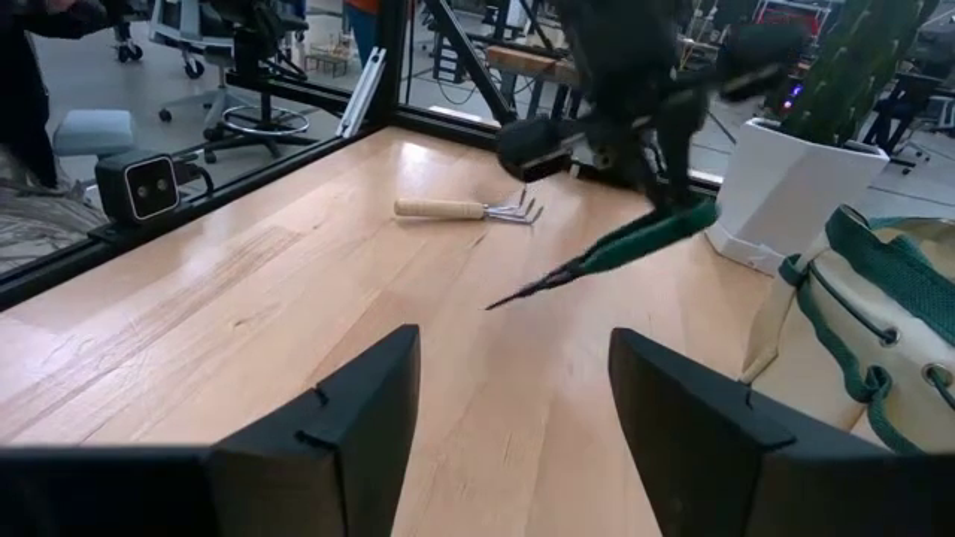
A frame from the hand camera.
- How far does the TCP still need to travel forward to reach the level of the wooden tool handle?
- about 36.5 cm
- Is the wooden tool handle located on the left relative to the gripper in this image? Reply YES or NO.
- YES
